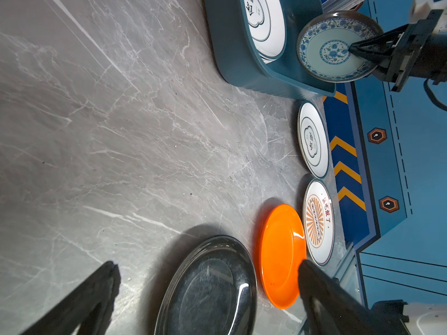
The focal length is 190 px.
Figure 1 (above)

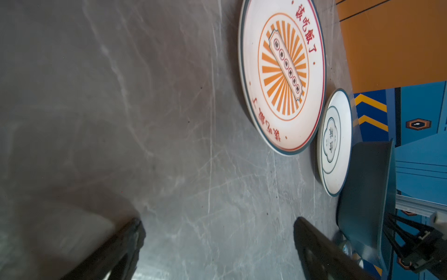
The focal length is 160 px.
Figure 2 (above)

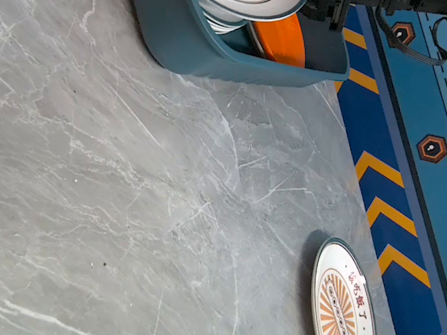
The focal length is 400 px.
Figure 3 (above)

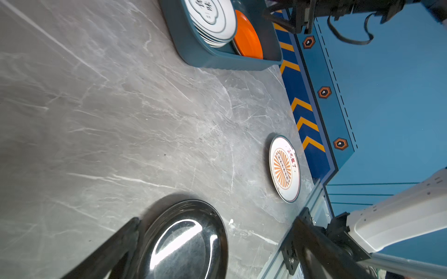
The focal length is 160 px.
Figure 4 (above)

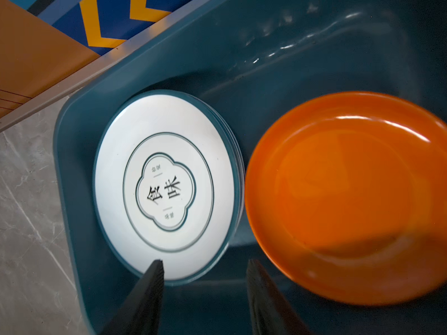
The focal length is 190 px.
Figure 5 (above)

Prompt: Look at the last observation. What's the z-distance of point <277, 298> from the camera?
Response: 71 mm

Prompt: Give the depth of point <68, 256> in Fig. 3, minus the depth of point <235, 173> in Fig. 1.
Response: -48 mm

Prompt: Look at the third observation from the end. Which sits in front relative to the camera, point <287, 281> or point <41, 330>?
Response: point <41, 330>

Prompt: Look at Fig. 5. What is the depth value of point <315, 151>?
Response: 172 mm

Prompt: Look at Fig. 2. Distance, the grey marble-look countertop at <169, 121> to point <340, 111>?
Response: 351 mm

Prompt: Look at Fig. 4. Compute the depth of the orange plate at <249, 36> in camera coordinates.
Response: 468 mm

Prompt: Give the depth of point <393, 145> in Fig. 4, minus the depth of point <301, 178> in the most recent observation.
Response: 336 mm

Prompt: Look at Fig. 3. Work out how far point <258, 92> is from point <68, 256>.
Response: 321 mm

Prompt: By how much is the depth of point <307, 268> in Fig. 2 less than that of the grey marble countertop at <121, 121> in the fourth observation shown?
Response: 123 mm

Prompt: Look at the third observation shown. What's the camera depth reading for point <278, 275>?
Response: 435 mm

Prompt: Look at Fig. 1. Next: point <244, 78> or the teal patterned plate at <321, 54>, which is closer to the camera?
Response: point <244, 78>

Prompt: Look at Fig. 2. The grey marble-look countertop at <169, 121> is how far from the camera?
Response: 107 mm

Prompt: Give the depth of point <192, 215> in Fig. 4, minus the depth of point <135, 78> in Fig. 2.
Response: 139 mm

